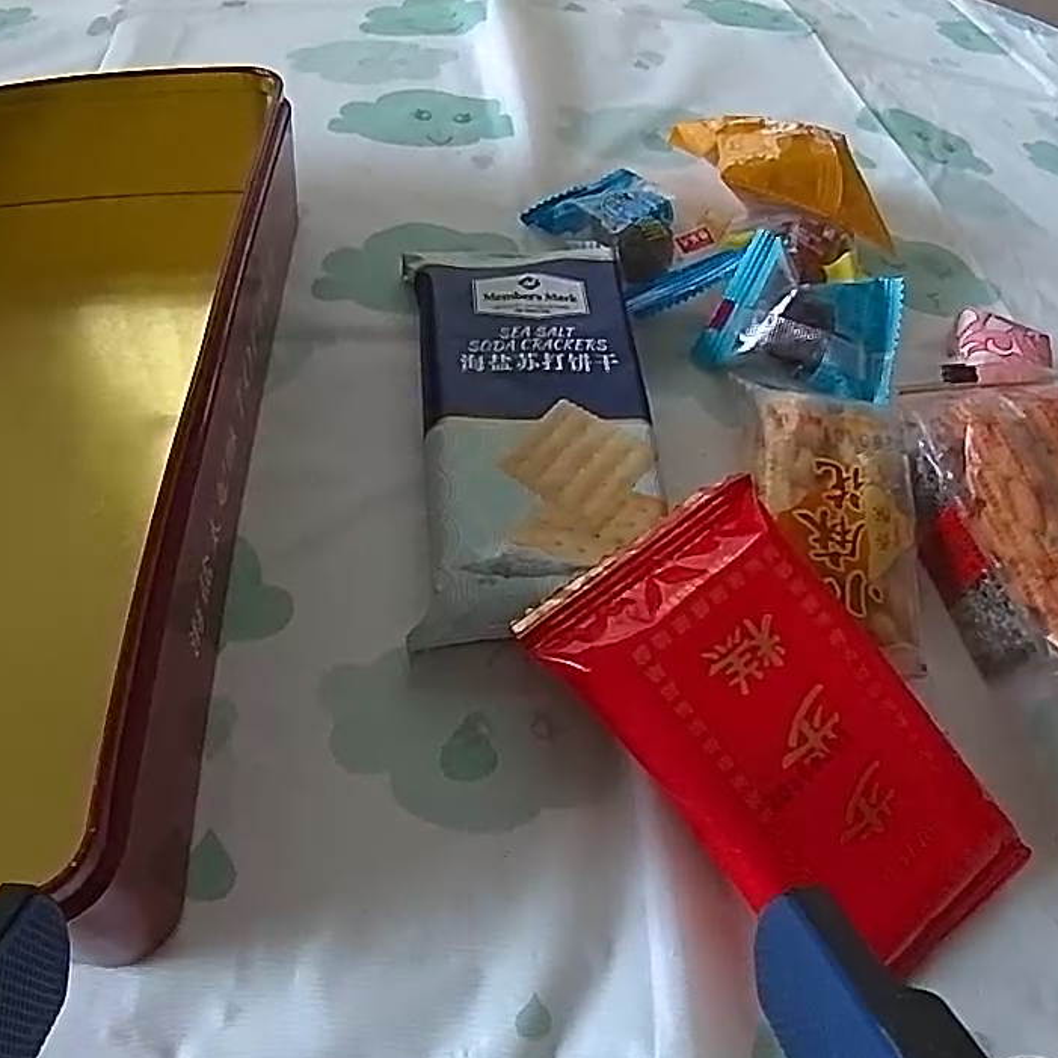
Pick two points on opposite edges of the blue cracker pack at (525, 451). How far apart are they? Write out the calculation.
True size ≈ 5.3 cm
Edge pixels: (424, 452), (654, 450)
Size in pixels = √((654 − 424)² + (452 − 450)²) = 230 px
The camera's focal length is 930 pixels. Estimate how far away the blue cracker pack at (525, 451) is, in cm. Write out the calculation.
Depth = focal length × true size / size in pixels = 930 × 5.3 / 230 = 21.4 cm
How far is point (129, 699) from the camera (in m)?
0.138
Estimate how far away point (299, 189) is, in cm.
28.0
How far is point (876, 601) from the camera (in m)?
0.187
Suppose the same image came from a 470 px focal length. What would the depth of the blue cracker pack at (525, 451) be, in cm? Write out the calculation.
Depth = focal length × true size / size in pixels = 470 × 5.3 / 230 = 10.8 cm
